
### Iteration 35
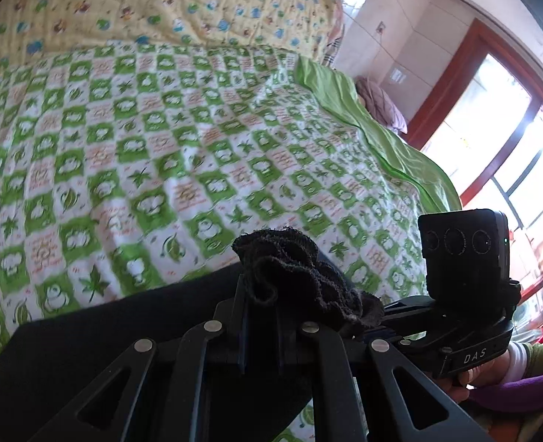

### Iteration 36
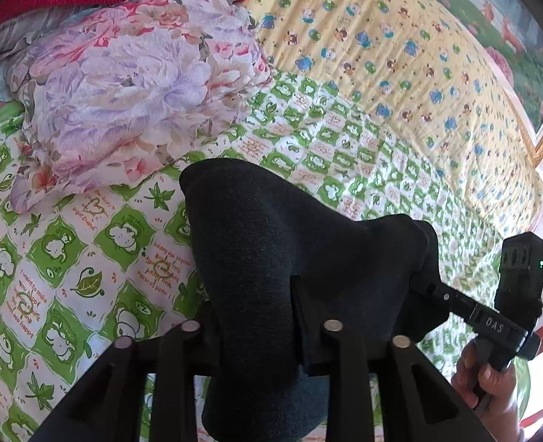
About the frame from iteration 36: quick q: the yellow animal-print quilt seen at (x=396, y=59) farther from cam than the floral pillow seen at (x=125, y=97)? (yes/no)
Yes.

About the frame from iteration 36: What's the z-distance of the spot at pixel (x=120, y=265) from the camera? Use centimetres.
Depth: 13.5 cm.

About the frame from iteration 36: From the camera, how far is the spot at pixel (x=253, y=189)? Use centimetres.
Roughly 11.9 cm.

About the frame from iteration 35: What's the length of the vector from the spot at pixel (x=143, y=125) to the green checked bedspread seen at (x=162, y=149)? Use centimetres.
Roughly 5.5 cm.

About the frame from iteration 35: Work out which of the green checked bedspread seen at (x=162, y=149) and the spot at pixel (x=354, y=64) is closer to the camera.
The green checked bedspread seen at (x=162, y=149) is nearer the lens.

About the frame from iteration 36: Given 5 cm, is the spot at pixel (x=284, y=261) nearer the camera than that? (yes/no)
No.

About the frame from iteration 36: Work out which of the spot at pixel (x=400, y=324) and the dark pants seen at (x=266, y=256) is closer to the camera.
The dark pants seen at (x=266, y=256) sits closer.

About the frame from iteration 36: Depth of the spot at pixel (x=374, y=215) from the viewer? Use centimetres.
Roughly 31.6 cm from the viewpoint.

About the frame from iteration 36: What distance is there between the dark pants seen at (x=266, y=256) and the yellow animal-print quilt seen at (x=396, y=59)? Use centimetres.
Just about 49.1 cm.

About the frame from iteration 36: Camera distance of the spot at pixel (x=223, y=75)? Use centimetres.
Approximately 27.8 cm.

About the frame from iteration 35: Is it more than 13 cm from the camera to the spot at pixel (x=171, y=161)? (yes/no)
Yes.

